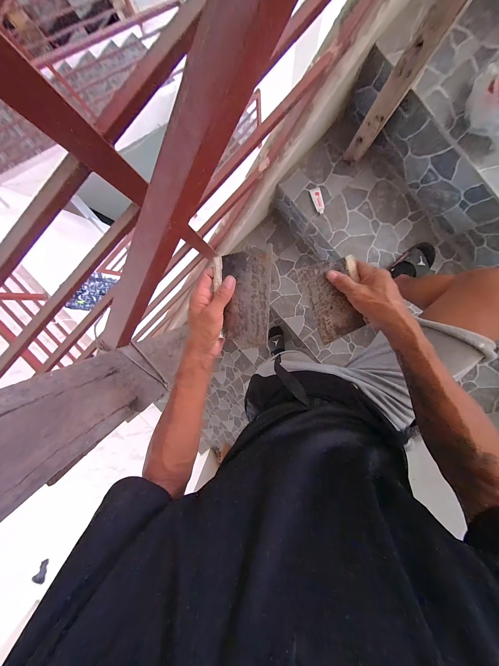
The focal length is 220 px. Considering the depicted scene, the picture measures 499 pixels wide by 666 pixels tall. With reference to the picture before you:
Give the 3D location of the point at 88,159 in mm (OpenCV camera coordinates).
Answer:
(-251, -271, 343)

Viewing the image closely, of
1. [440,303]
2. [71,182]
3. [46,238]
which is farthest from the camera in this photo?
[46,238]

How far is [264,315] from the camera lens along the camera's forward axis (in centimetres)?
30.6

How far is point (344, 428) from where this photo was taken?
0.342 metres

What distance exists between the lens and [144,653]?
195 mm

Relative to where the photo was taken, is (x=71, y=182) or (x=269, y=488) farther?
(x=71, y=182)

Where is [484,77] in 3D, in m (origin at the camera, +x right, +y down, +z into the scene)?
(0.545, -0.592, 0.510)

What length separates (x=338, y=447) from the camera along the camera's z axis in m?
0.312

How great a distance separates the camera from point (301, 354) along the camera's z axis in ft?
2.725

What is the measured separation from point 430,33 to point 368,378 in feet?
2.181

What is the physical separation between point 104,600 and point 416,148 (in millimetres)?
1122

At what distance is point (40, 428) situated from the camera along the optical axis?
299 millimetres

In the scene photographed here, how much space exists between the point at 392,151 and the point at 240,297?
0.845 m

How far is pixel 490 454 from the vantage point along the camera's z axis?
0.868ft

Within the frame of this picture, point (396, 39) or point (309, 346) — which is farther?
point (309, 346)

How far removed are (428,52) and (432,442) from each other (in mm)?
728

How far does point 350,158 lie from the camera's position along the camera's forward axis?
745 mm

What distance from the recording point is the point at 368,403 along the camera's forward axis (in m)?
0.429

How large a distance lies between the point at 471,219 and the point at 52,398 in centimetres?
114.3

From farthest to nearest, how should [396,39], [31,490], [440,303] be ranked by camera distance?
1. [396,39]
2. [440,303]
3. [31,490]

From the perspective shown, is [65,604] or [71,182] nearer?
[65,604]

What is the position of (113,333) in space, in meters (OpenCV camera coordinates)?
(-0.329, 0.002, 0.532)

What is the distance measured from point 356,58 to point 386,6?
8.4 cm
